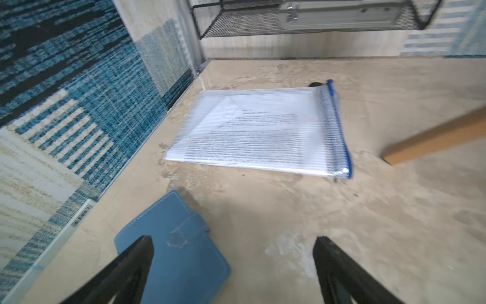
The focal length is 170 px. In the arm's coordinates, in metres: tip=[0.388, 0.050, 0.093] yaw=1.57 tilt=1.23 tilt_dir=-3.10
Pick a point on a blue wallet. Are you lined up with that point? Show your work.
Blue wallet: pixel (174, 252)
Where the gripper would land if lowered straight down: (247, 270)
Gap right in the picture ≈ -0.062 m
Gap up in the picture ≈ 0.011 m
Picture right, in the arm's axes = (cos(yaw), sin(yaw)) = (cos(1.57), sin(1.57)) = (0.001, 1.000)
Picture up, in the arm's axes = (-sin(yaw), cos(yaw)) = (-1.000, 0.001)
Move = gap right · picture right + gap up · picture up = -0.062 · (0.001, 1.000) + 0.011 · (-1.000, 0.001) = (-0.011, -0.062) m
Target = tip + move = (0.388, 0.050) + (-0.011, -0.062) = (0.377, -0.012) m
Distance to move = √((-0.011)² + (-0.062)²) = 0.063 m
Lined up (within 0.02 m)? 0.063 ≥ 0.02, so no
